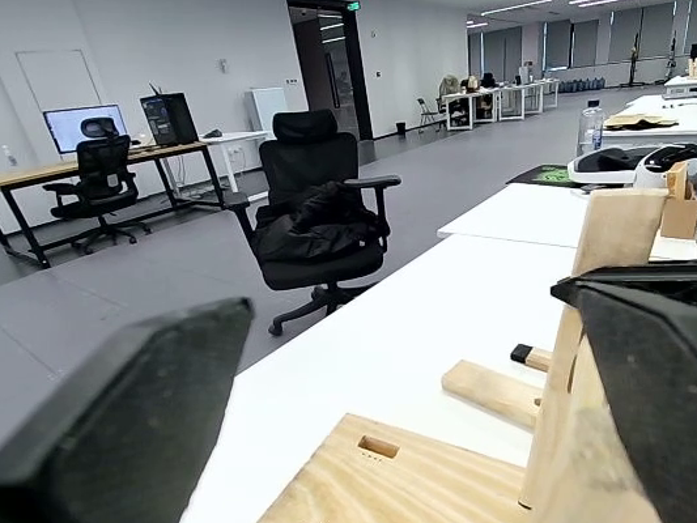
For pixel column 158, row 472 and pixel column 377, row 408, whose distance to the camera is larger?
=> pixel column 377, row 408
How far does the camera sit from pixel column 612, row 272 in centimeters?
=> 19.6 cm
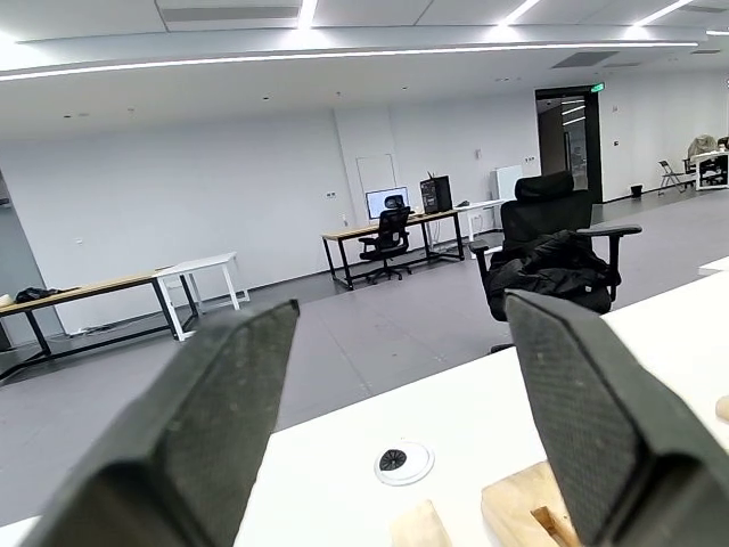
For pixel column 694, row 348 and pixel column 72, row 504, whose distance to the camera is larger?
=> pixel column 694, row 348
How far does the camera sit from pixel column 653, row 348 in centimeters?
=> 48.7 cm
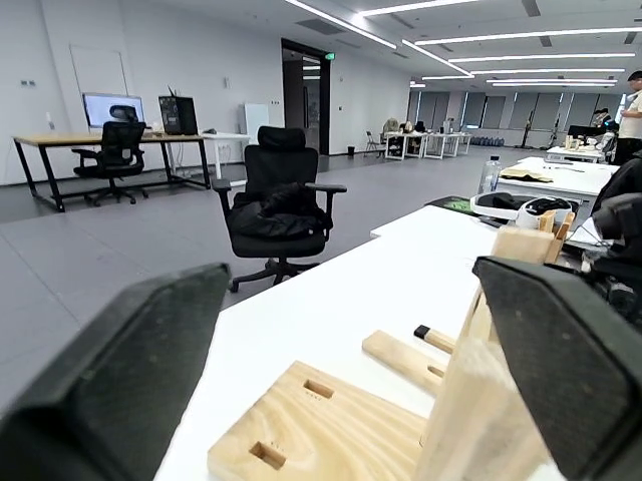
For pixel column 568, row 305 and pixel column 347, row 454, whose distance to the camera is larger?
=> pixel column 347, row 454
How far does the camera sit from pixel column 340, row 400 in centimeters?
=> 33.1 cm
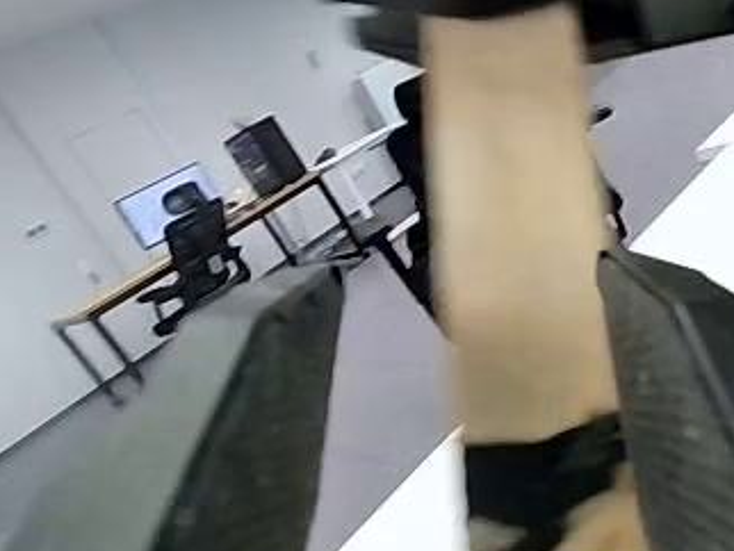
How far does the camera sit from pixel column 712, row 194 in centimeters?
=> 68.0 cm
